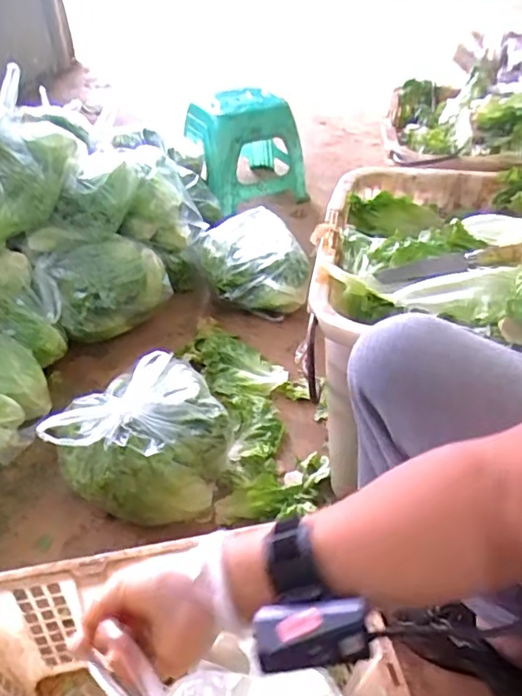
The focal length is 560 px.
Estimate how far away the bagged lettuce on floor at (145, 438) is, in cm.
82.6
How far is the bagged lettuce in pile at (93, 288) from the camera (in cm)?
113.3
